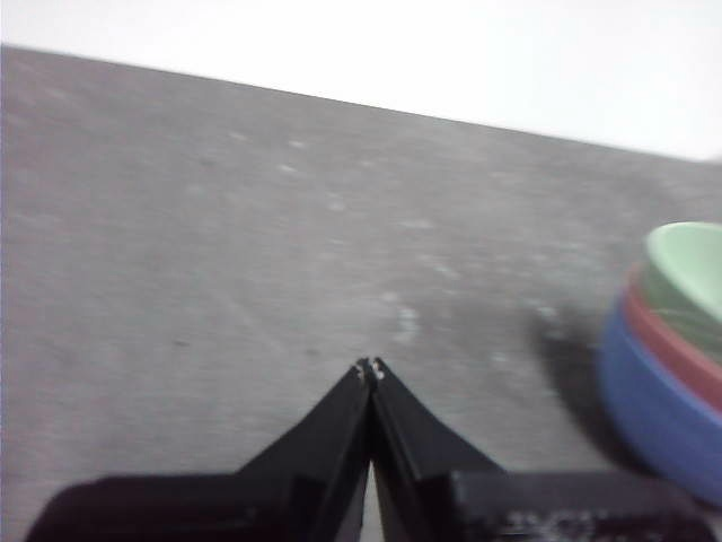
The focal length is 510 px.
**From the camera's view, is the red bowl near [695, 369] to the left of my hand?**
nope

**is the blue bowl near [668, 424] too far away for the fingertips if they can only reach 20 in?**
nope

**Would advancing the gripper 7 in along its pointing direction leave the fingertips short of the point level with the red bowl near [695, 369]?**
nope

